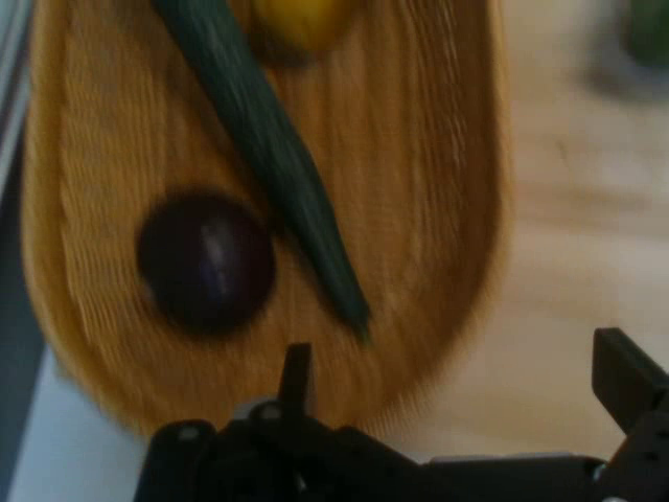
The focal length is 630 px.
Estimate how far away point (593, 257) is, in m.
0.364
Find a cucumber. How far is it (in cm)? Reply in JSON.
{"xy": [205, 28], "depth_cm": 34.6}
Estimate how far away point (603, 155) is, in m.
0.372
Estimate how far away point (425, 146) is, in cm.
37.8
